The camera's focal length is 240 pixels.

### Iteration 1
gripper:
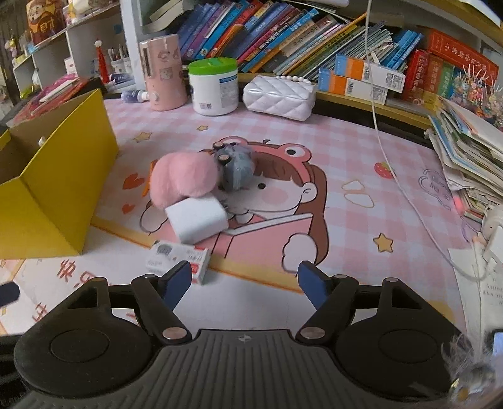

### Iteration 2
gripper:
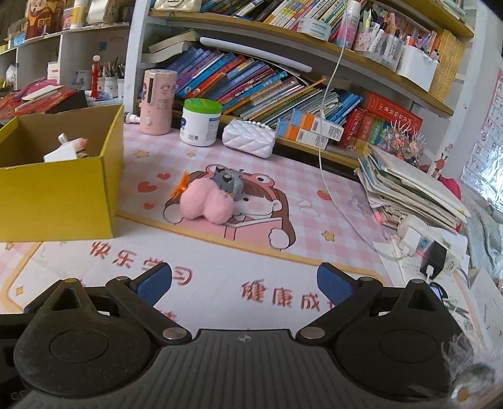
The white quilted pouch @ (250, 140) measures 12.2 centimeters across.
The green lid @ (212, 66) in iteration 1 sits 34.6 centimeters from the camera.
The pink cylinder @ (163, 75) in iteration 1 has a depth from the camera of 39.5 centimeters.
